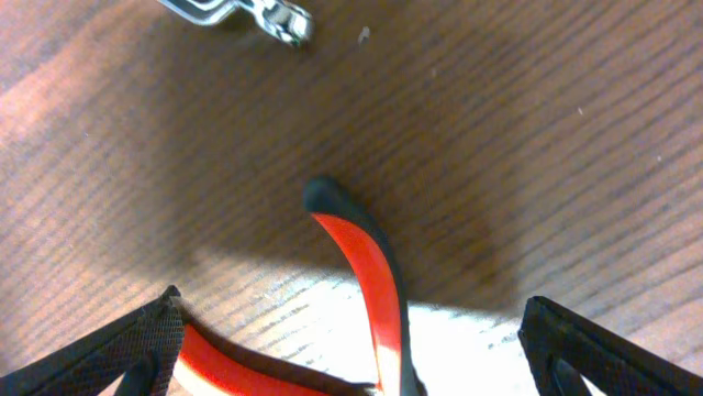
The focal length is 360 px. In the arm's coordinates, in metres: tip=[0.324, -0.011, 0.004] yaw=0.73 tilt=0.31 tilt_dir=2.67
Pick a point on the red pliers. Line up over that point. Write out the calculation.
Red pliers: at (209, 373)
Where the gripper would land: (354, 298)
Offset right in the picture: about -0.047 m
Offset up in the picture: about -0.027 m
Picture right, in the arm's axes = (cos(yaw), sin(yaw)) = (cos(0.73), sin(0.73)) = (0.745, 0.667)
Picture up, in the arm's axes = (-sin(yaw), cos(yaw)) = (-0.667, 0.745)
Move = offset right * picture right + offset up * picture up = -0.047 * (0.745, 0.667) + (-0.027) * (-0.667, 0.745) = (-0.017, -0.051) m
Goal = tip + move = (0.324, -0.011) + (-0.017, -0.051) = (0.307, -0.062) m
Distance to move = sqrt((-0.017)^2 + (-0.051)^2) = 0.054 m
Lined up already (within 0.02 m)? 0.054 >= 0.02, so no
